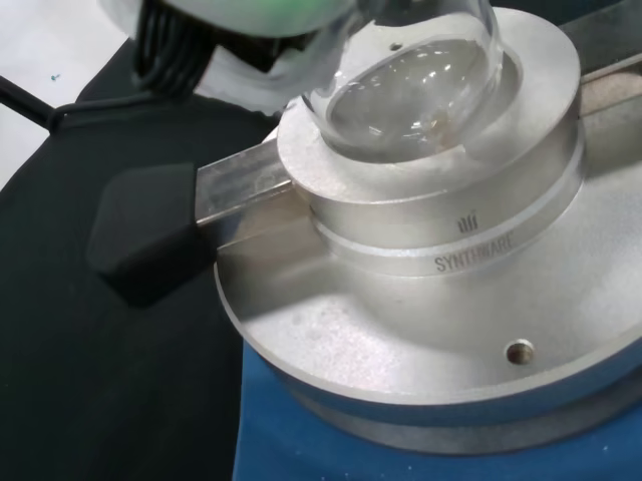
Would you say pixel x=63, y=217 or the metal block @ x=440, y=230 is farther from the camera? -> pixel x=63, y=217
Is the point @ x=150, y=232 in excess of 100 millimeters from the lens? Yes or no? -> yes
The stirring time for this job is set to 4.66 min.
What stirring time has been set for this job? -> 4.66 min
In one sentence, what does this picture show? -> It shows a close-up of a round silver metal block with clear glassware set in its top, a black handle-like piece at its left and a blue surface below.
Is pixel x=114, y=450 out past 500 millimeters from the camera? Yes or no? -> no
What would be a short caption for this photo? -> Round metal block holding glassware
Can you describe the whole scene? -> A silver, round metal block with a wide flange holds a rounded clear glass vessel and sits above a blue surface. A black handle-like piece sticks out to the left on a metal bar. Dark material fills the left side, with a black cable and a pale area near the upper left corner.
